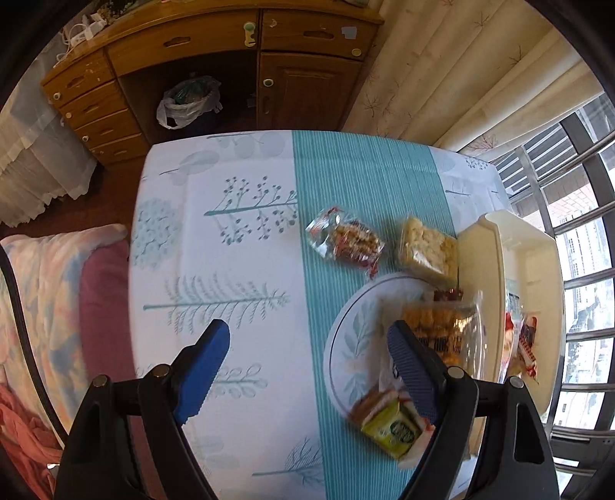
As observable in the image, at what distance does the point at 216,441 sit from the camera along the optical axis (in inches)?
7.81

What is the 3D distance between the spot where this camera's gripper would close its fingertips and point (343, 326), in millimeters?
133

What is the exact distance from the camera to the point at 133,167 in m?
0.894

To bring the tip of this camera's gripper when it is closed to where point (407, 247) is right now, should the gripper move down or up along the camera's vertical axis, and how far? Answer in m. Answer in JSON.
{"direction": "up", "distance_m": 0.050}

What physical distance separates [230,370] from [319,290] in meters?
0.130

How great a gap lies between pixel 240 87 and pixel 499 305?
129.9 centimetres

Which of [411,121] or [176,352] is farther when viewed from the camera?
[411,121]

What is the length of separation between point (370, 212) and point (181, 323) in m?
0.258

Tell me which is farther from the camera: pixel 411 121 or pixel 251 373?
pixel 411 121

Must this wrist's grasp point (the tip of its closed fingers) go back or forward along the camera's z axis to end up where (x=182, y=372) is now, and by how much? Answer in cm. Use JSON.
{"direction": "back", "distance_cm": 5.8}

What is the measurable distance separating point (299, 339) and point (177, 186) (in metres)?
0.232

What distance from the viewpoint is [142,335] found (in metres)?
0.212

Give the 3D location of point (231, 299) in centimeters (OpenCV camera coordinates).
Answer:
(-7.9, 4.0, 23.9)

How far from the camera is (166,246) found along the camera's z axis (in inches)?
9.37

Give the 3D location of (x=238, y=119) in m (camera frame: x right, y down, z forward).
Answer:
(-0.342, -0.709, 1.002)

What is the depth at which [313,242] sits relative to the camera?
0.837 ft

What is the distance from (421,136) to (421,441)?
1.629 ft

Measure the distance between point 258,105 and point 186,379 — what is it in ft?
3.014

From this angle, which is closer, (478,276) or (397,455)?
(397,455)

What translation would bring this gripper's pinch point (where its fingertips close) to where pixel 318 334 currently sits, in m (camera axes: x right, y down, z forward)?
(0.013, 0.044, 0.115)

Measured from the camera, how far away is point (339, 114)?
2.689 ft

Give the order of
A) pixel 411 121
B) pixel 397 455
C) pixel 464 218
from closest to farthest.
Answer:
pixel 397 455, pixel 464 218, pixel 411 121

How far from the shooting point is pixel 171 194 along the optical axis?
251 millimetres

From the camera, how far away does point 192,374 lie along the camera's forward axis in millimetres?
74

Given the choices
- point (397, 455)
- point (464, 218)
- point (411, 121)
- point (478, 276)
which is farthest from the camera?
point (411, 121)

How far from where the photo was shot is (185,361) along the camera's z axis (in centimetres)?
7.8

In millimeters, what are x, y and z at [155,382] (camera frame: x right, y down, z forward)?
(-54, 44, 64)
